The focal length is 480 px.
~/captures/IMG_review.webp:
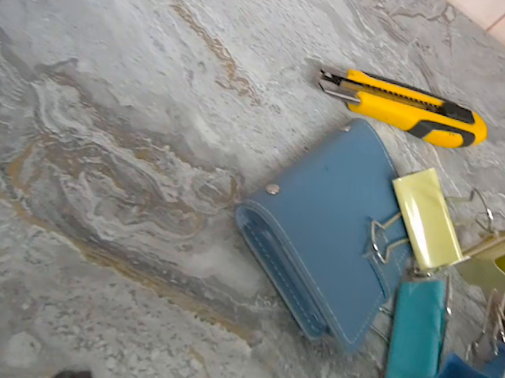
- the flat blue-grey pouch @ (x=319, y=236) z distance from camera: 22.6 centimeters
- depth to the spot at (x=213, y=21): 27.3 centimeters
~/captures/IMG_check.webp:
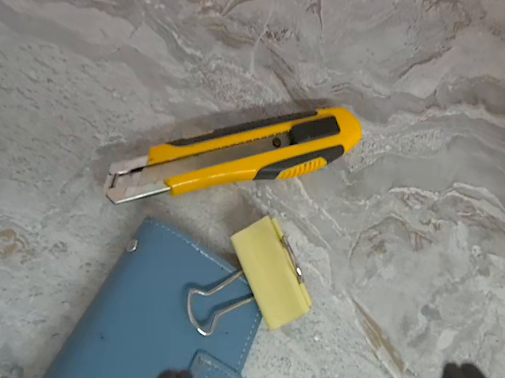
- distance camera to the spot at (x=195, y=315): 24.6 centimeters
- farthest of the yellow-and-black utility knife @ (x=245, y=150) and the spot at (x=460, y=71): The spot at (x=460, y=71)
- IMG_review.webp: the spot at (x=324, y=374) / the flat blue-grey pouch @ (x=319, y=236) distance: 5.7 centimeters
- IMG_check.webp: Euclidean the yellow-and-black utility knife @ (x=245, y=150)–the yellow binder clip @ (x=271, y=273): 6.6 centimeters
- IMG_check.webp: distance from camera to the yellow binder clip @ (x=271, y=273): 25.8 centimeters
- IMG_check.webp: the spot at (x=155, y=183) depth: 25.9 centimeters
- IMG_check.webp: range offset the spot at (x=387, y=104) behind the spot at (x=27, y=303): 9.1 centimeters
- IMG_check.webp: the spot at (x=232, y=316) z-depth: 25.5 centimeters
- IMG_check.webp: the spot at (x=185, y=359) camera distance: 23.9 centimeters
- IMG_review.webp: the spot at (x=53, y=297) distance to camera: 19.0 centimeters
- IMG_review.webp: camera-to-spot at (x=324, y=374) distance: 22.9 centimeters
